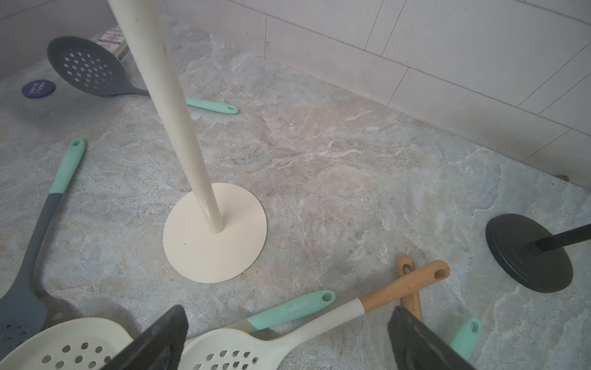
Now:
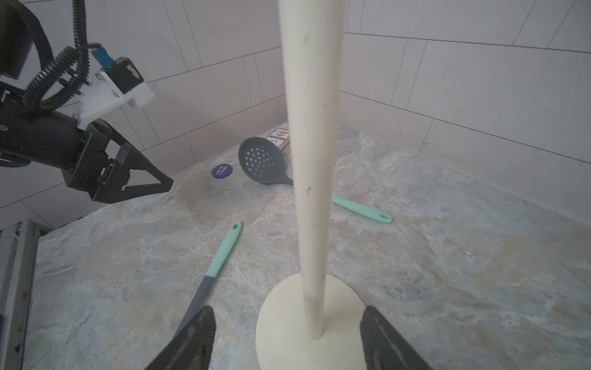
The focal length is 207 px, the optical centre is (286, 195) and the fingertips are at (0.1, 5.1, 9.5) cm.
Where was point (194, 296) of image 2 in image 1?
[40, 216]
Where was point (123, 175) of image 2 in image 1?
out of view
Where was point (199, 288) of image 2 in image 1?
[44, 207]
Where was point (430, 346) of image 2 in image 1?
[262, 185]
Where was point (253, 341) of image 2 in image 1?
[123, 227]
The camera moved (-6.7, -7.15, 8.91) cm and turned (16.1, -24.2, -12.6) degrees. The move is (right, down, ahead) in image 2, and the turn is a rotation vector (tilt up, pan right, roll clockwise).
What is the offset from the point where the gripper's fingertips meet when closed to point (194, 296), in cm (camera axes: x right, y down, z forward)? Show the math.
In image 1: (40, 216)
Lens distortion: small, but non-square pixels can throw off triangulation
Depth ≈ 28.8 cm
Right of the camera ≈ -12.7 cm
Down from the camera ≈ 13.0 cm
From the fingertips = (right, down, depth) - fingertips = (-12.7, 13.0, 28.8) - (0.1, 5.1, 9.5) = (-12.8, 7.9, 19.3) cm
Between the fingers? no
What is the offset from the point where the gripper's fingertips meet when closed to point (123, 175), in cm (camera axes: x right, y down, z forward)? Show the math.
In image 1: out of view, so can't triangulate
Depth ≈ 25.7 cm
Right of the camera = (x - centre x) × depth / focal length = (123 - 286) × 25.7 / 207 = -20.2 cm
Down from the camera = (y - centre y) × depth / focal length = (175 - 195) × 25.7 / 207 = -2.5 cm
From the fingertips = (right, down, depth) - fingertips = (-20.2, -2.5, 25.7) - (0.1, 5.1, 9.5) = (-20.3, -7.6, 16.2) cm
Between the fingers? no
